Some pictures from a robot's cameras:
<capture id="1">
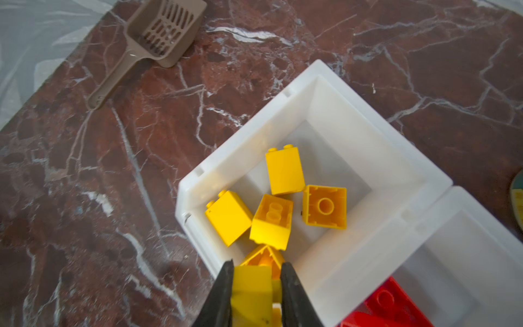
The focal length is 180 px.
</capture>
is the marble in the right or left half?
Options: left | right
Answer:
left
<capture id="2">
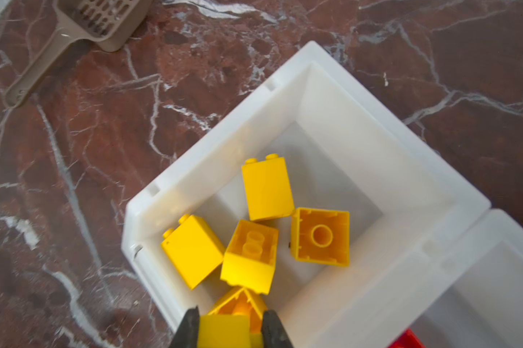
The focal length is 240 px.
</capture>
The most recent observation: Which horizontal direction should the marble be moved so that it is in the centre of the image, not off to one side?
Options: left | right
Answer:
right
